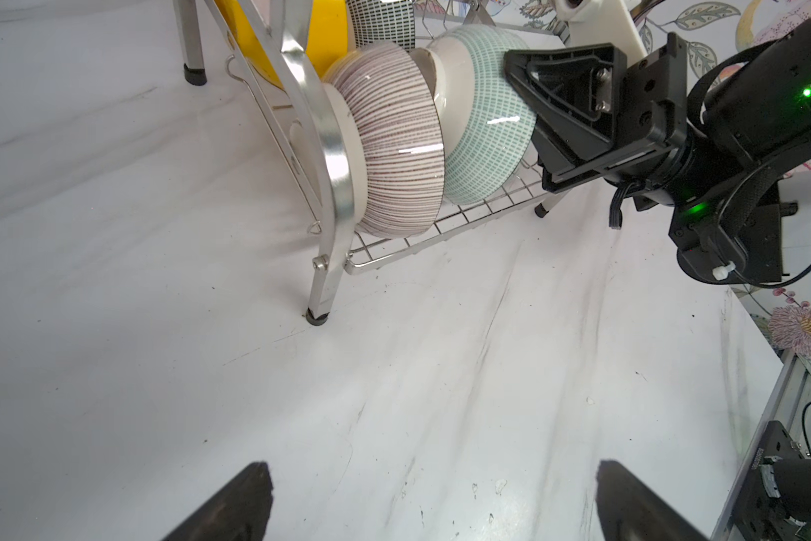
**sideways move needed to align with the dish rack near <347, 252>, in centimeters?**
left by 4.6

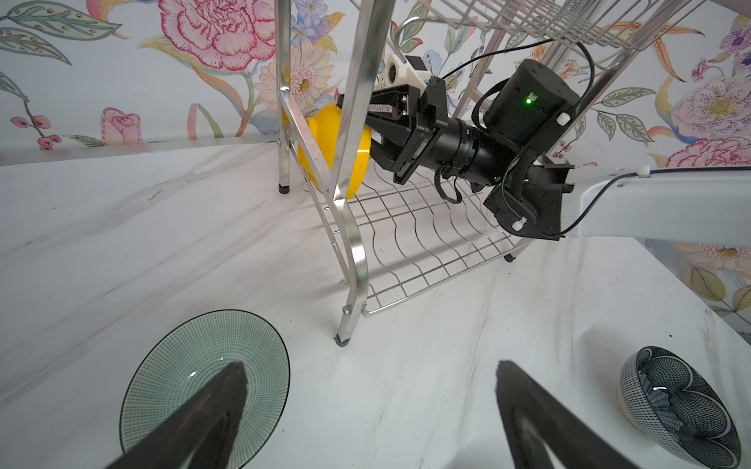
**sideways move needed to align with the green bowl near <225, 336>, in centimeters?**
left by 13.2

